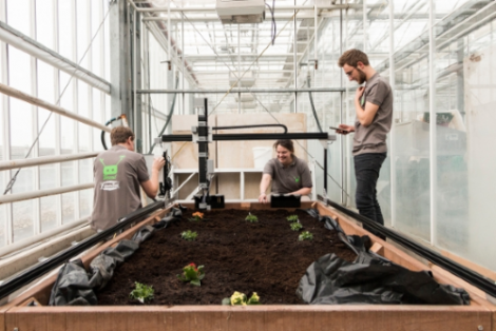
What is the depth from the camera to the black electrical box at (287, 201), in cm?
310.4
